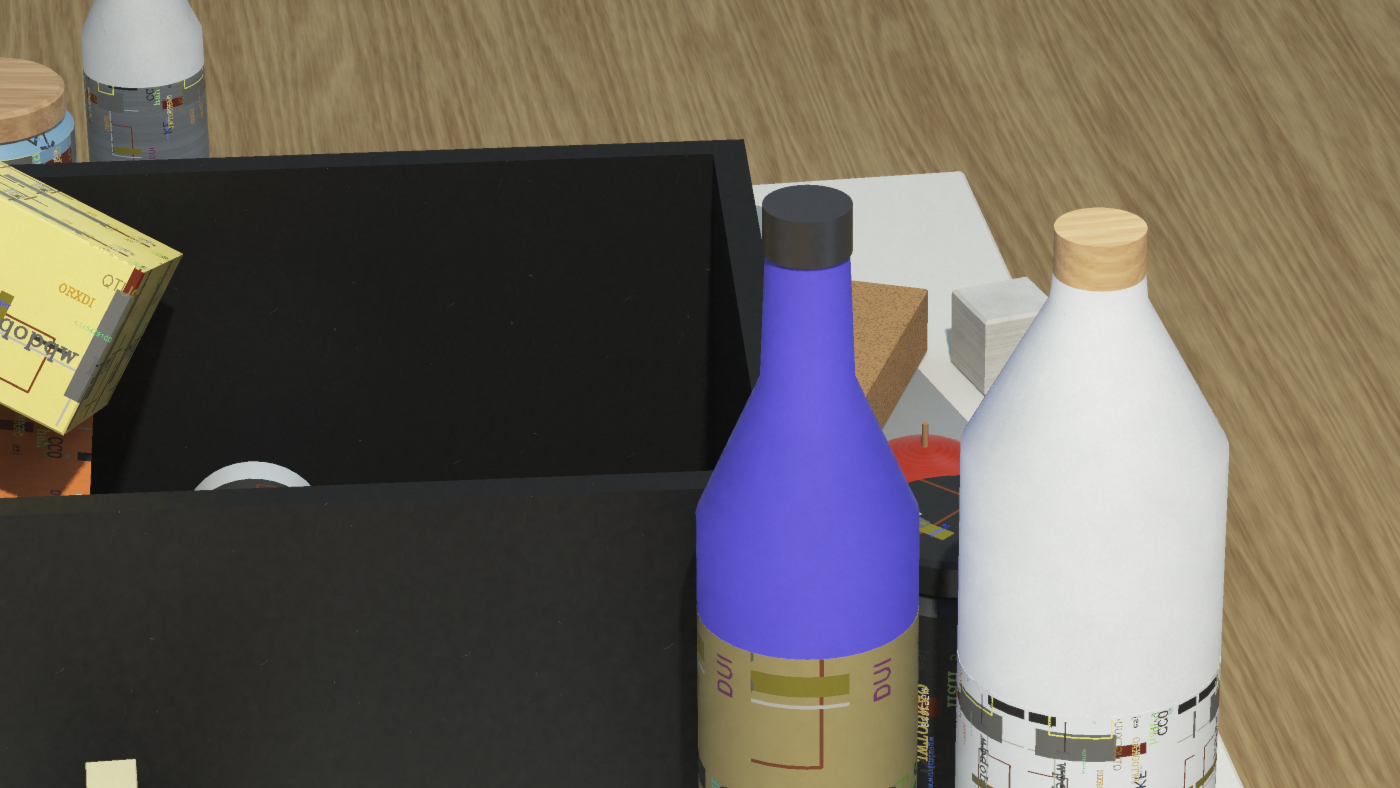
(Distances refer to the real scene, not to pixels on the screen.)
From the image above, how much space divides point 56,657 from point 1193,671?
1.331ft

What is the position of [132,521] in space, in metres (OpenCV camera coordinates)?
(-0.197, 0.044, 1.768)

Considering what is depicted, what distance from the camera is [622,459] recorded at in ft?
6.864

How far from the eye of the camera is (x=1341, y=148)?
427.8cm

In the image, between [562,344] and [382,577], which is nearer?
[382,577]

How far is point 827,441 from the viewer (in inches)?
66.63

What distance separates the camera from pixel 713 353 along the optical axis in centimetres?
207.3

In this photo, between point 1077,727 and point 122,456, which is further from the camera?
point 122,456

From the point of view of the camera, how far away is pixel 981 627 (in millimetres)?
1673

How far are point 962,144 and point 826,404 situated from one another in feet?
8.584

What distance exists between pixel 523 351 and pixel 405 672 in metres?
0.292

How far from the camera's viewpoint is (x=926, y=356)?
2.254 m

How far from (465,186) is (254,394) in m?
0.126

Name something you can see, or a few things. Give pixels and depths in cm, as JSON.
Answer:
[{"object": "bottle", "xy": [807, 543], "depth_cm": 169.4}]

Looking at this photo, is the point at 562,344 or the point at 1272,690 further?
the point at 1272,690

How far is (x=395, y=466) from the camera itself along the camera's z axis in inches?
82.16

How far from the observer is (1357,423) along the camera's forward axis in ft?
12.545

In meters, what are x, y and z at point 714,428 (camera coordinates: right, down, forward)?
(0.006, 0.014, 2.089)
